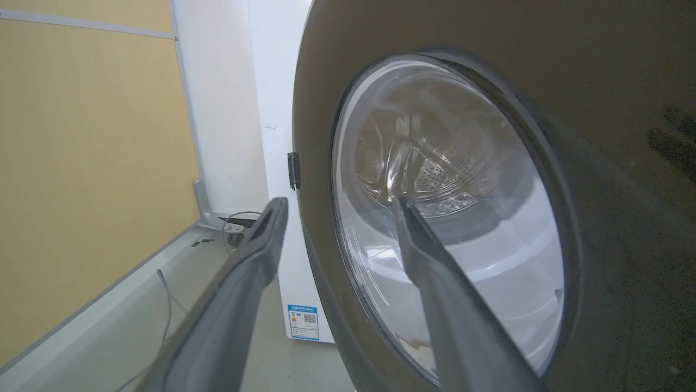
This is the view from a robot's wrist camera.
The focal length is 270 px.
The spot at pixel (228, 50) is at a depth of 0.910 m.
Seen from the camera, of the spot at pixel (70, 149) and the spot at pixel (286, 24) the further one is the spot at pixel (70, 149).
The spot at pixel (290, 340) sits 0.676 m from the camera.
